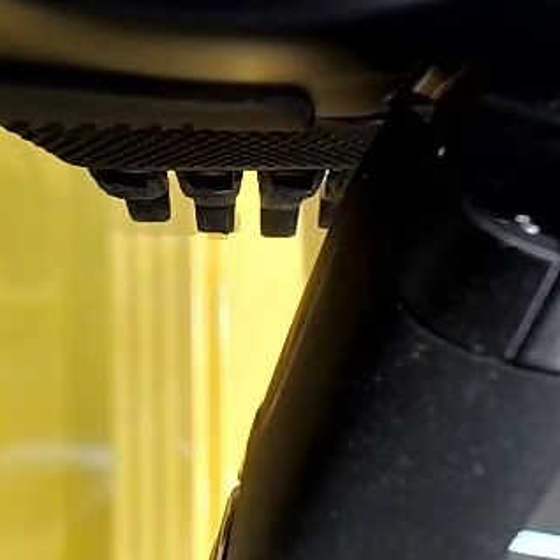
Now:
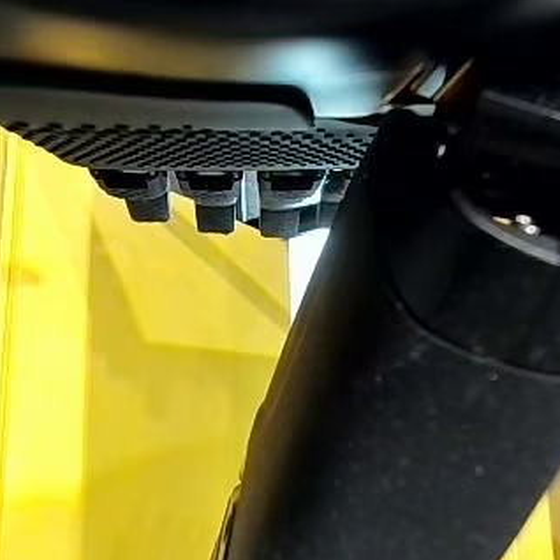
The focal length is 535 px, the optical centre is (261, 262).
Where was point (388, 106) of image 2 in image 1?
on the gripper
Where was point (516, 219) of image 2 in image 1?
on the gripper
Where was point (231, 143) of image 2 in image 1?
on the gripper
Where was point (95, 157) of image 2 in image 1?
on the gripper
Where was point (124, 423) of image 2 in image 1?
out of view
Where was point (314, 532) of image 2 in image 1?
on the gripper
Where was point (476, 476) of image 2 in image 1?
on the gripper
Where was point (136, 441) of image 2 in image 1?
out of view
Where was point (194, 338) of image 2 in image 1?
hidden
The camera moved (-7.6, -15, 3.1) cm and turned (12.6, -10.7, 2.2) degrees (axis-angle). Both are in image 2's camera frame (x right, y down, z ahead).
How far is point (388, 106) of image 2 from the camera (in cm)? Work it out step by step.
In image 1: it moves with the camera, so can't triangulate
Estimated depth ≈ 6.5 cm
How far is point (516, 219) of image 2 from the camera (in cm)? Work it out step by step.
In image 1: it moves with the camera, so can't triangulate
Estimated depth ≈ 5.9 cm
